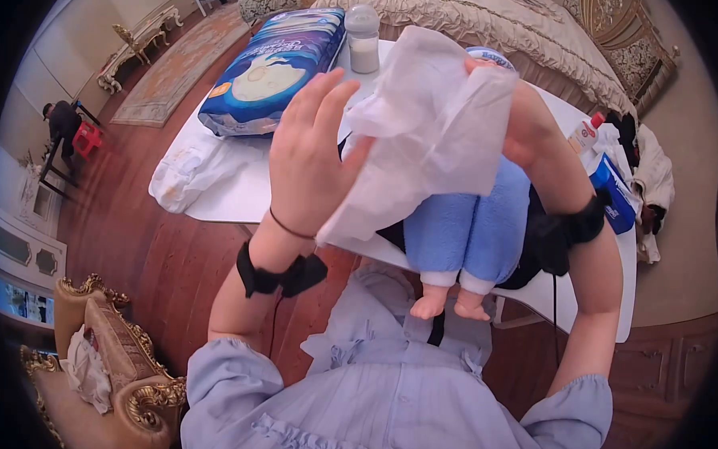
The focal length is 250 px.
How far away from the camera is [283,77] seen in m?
0.33

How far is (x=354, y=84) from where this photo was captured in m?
0.19

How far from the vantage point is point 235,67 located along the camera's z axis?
0.37 metres

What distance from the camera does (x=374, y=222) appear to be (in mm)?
285

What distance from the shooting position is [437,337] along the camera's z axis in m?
0.39

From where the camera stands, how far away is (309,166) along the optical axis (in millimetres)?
188

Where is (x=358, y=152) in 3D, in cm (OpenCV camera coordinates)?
(-0.1, -6.8, 22.4)

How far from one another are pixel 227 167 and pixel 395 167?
0.31 meters

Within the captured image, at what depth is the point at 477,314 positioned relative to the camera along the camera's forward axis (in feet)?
0.98

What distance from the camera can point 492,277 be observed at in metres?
0.28

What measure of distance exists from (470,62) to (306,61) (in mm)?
301

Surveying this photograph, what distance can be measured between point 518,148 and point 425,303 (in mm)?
203

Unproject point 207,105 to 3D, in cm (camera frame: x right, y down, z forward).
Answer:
(-27.6, -21.5, 34.4)

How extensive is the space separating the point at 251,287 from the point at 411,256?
0.672 feet

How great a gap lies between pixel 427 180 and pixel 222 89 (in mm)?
396

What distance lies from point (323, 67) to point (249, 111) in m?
0.16

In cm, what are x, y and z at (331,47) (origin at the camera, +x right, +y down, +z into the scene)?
(-5.8, -35.7, 39.8)

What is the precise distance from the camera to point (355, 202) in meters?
0.27
